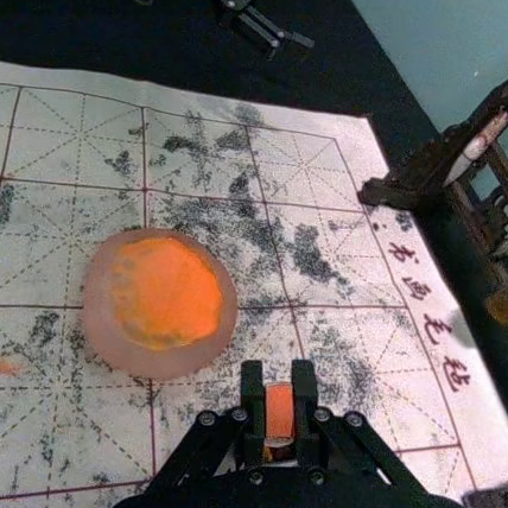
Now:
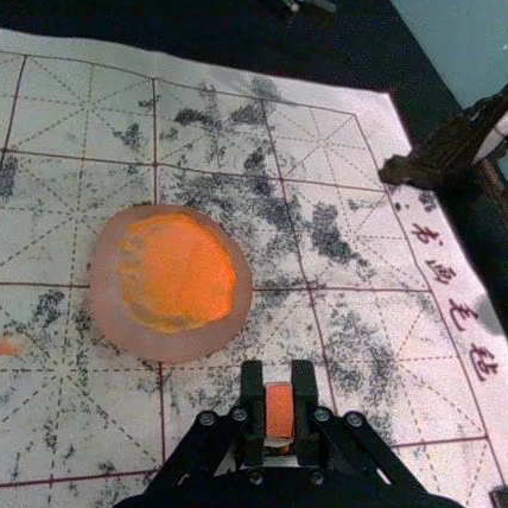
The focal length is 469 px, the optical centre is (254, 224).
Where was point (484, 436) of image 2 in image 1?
[457, 443]
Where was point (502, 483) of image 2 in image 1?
[474, 488]
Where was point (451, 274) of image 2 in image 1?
[426, 291]
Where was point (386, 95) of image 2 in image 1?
[365, 120]
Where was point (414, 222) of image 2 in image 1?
[391, 241]
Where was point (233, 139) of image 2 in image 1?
[218, 164]
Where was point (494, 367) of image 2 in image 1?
[466, 378]
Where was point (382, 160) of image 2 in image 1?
[361, 183]
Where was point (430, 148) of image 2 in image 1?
[405, 171]
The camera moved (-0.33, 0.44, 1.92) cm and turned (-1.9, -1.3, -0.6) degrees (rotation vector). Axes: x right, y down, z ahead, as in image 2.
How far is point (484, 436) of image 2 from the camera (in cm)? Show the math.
In image 1: (457, 443)
Lens distortion: small
Without the rotation = (457, 443) rotated by (1.9, 1.3, 0.6) degrees = (464, 429)
Shift in x = 464 - 484 = -20 px
Pixels from centre = 464 - 254 = 210 px
Depth = (focal length · move right - pixels from centre · move ahead) / shift = (469 · (-0.33) - 210 · 1.92) / (-20) = (-154.77 - 403.2) / (-20) = -557.97 / (-20) = 27.9 cm
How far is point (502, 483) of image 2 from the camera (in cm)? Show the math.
In image 1: (474, 488)
Lens distortion: small
Without the rotation = (474, 488) rotated by (1.9, 1.3, 0.6) degrees = (480, 473)
Shift in x = 480 - 502 = -22 px
Pixels from centre = 480 - 254 = 226 px
Depth = (focal length · move right - pixels from centre · move ahead) / shift = (469 · (-0.33) - 226 · 1.92) / (-22) = (-154.77 - 433.92) / (-22) = -588.69 / (-22) = 26.8 cm
